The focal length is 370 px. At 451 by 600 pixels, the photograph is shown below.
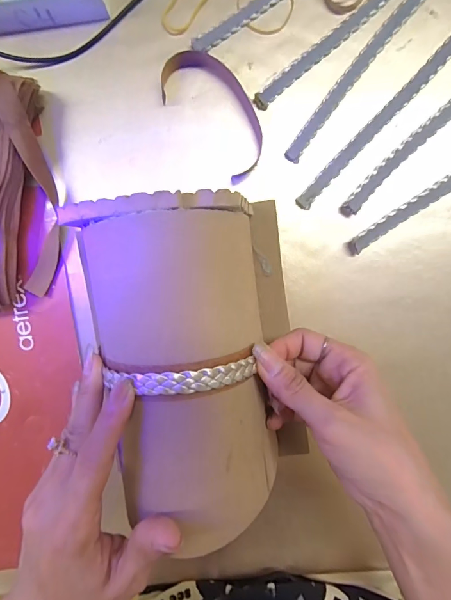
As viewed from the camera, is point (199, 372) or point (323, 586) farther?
point (323, 586)

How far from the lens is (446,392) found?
31.8 cm

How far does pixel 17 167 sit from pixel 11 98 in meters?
0.05

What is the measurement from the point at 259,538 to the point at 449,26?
444 mm

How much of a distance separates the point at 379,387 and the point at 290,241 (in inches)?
5.05

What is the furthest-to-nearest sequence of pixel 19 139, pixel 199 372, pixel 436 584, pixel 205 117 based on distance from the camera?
pixel 205 117, pixel 19 139, pixel 436 584, pixel 199 372

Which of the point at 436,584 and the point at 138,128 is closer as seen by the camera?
the point at 436,584

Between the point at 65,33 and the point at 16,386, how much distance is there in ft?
1.01

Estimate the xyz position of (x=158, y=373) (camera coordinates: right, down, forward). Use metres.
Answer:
(-0.036, 0.038, 0.197)

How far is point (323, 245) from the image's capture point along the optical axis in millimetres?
306

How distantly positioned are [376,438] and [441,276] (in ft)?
0.52

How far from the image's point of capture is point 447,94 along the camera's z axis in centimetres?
28.5

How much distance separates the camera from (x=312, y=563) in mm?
331

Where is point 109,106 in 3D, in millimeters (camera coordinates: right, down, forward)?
(-99, -166, 292)

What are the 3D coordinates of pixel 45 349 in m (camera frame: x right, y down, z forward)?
(-0.159, 0.043, 0.316)

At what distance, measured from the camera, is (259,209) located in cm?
28.7

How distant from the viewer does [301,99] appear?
289mm

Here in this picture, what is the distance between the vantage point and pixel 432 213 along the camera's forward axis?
0.968 ft

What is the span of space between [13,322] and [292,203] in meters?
0.26

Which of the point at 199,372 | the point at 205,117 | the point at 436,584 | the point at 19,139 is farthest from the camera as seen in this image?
the point at 205,117

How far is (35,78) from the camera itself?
286 millimetres

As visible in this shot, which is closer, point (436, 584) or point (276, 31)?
point (436, 584)

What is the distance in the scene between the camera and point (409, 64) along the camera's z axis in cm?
28.6
